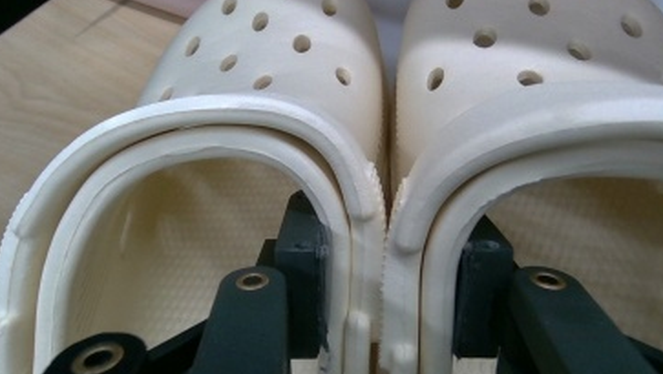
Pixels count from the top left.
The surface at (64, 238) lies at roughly 9.7 centimetres from the camera.
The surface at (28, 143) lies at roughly 28.5 centimetres from the camera.
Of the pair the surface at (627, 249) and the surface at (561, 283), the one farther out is the surface at (627, 249).
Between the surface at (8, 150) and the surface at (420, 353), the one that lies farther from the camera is the surface at (8, 150).
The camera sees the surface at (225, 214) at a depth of 18.0 centimetres.
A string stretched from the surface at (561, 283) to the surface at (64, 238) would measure 10.9 centimetres.
